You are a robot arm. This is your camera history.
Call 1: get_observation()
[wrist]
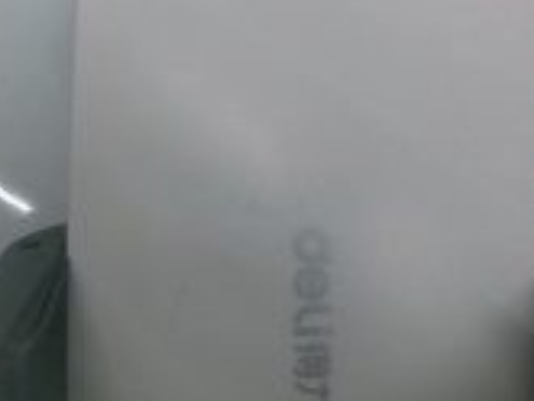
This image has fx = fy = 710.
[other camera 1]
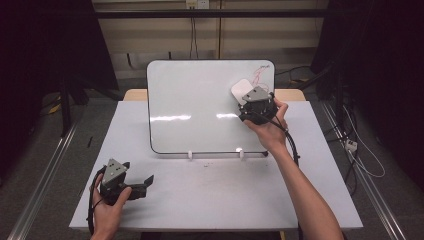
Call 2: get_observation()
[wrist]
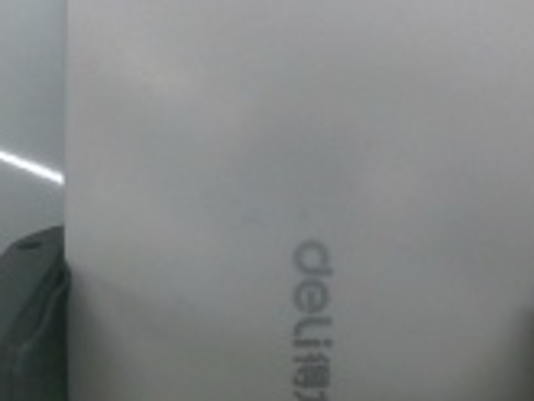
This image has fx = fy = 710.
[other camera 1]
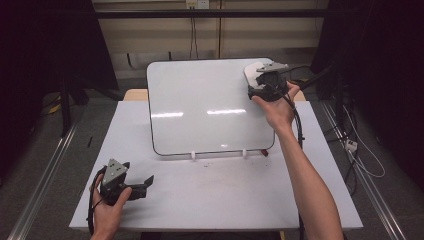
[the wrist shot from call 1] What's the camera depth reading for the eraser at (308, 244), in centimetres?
8.3
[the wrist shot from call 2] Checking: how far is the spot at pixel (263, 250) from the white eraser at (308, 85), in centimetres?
2.0
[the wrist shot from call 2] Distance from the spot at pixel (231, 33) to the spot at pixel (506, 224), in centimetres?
4.0
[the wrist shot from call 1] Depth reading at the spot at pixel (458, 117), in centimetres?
8.5
